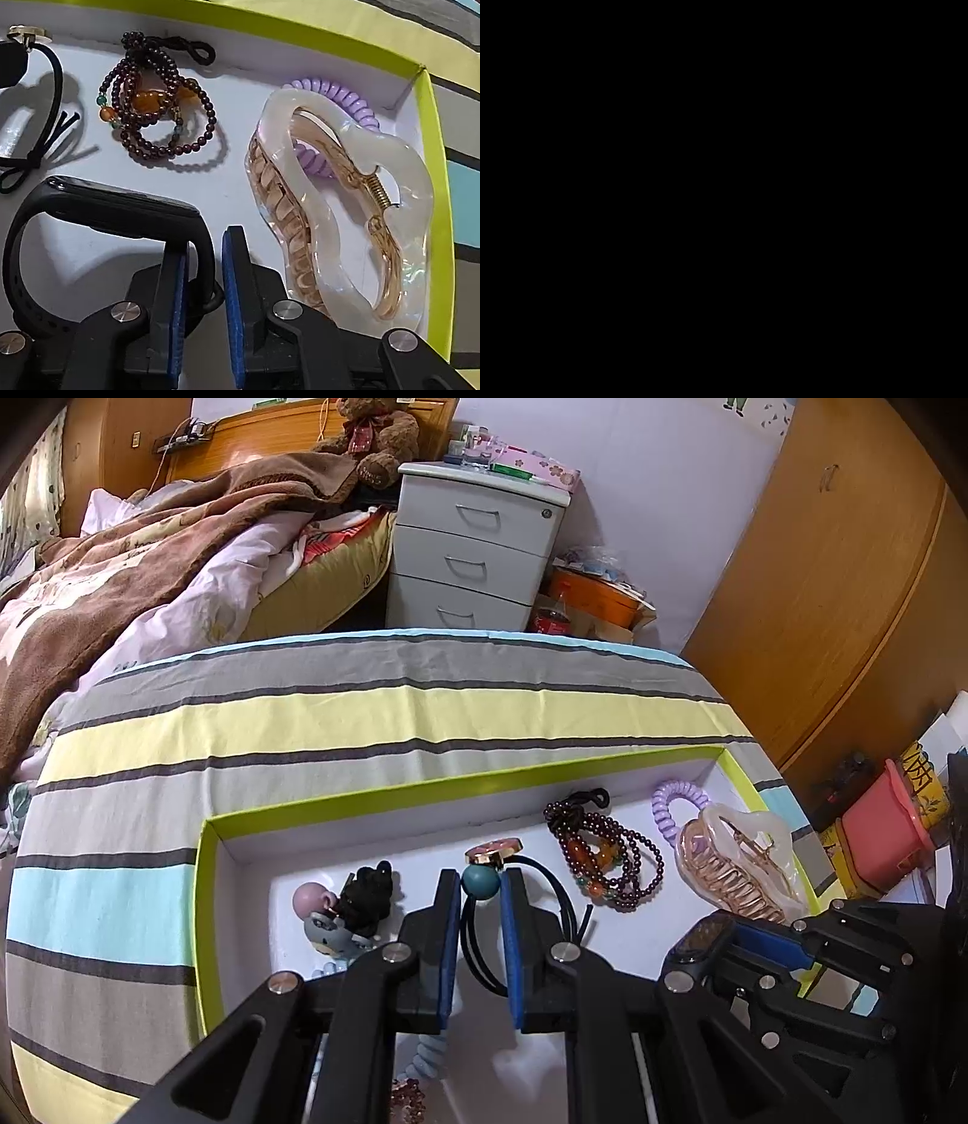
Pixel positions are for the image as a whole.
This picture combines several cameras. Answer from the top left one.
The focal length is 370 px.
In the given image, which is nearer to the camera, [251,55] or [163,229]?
[163,229]

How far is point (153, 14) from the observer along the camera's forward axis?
145mm

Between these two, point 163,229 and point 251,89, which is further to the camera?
point 251,89

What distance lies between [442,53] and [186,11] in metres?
0.168

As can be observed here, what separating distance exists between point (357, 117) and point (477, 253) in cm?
9.1

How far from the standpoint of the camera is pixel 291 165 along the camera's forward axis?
111mm

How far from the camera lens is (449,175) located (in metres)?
0.169

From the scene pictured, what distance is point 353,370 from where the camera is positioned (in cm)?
7.1

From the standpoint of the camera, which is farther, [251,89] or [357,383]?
[251,89]

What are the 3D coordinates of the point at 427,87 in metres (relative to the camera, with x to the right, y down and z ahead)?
(0.083, -0.043, 0.143)

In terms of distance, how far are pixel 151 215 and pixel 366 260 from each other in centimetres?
8.8

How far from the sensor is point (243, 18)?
0.470 ft

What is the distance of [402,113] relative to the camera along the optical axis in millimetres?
164

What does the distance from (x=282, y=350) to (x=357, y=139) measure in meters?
0.075

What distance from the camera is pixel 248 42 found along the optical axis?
15.3 centimetres

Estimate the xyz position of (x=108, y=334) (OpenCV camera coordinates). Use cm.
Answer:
(-2.6, 3.0, 7.1)

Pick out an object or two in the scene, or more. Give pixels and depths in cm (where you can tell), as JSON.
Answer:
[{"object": "purple coil tie", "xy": [326, 93]}, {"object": "black wristband", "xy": [108, 196], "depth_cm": 9.8}, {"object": "dark beaded bracelet", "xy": [157, 108]}]

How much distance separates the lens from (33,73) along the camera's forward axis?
0.481 feet
